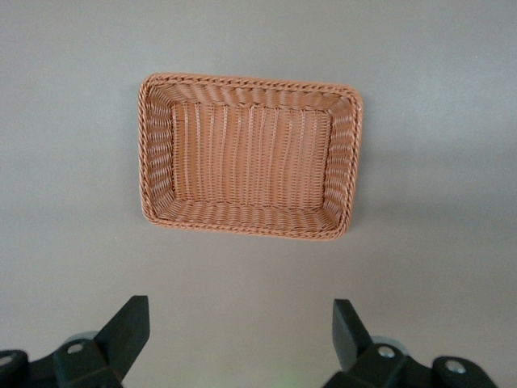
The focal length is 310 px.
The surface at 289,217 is 2.2 cm above the tabletop.
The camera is 55.4 cm above the tabletop.
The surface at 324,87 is 6.1 cm above the tabletop.
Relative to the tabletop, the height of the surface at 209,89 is 4.2 cm.
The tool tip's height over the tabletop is 40.8 cm.
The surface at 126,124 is 0.0 cm above the tabletop.
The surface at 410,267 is 0.0 cm above the tabletop.
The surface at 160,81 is 5.8 cm above the tabletop.
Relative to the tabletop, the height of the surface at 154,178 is 3.7 cm.
